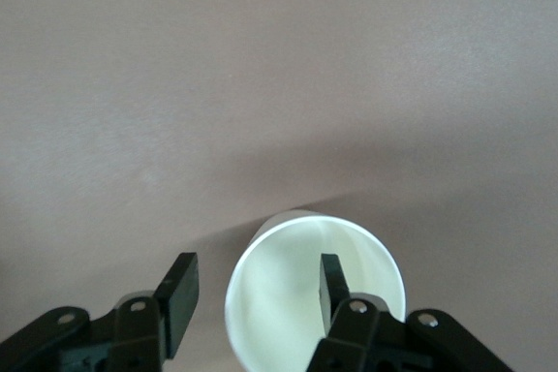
[request] What left-right and up-down translation of the end effector aligns it with the cup at x=272, y=308, leaving depth alone?
(A) right: 0.5 centimetres and down: 3.9 centimetres
(B) right: 0.5 centimetres and up: 3.9 centimetres
[reply] (A) right: 0.5 centimetres and down: 3.9 centimetres
[request] How far forward until the jaws are level with the cup at x=272, y=308?
(A) 36.7 centimetres
(B) 19.2 centimetres
(C) 5.2 centimetres
(D) 10.0 centimetres
[reply] (C) 5.2 centimetres
